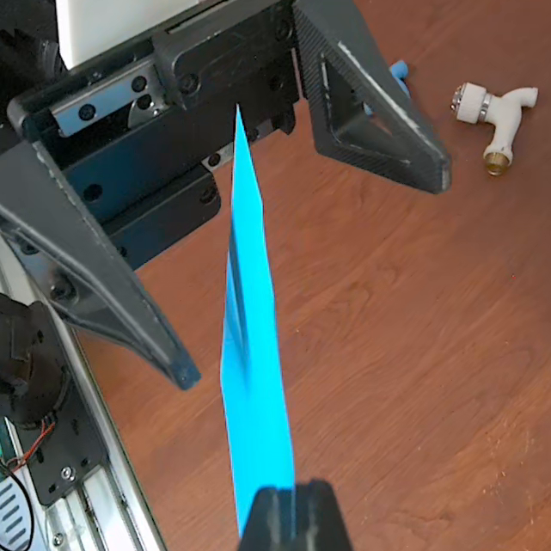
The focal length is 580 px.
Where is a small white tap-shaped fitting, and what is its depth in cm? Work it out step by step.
Pixel: (474, 106)
Opposite edges: (451, 105), (515, 132)
Span in the image = sqrt((515 - 451)**2 + (132 - 105)**2) = 69 px
Actual span ~ 7.1 cm
Depth = focal length * actual span / span in the image = 580 * 7.1 / 69 = 59.7 cm
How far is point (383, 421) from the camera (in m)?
0.508
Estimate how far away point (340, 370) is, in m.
0.539
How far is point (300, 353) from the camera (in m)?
0.557
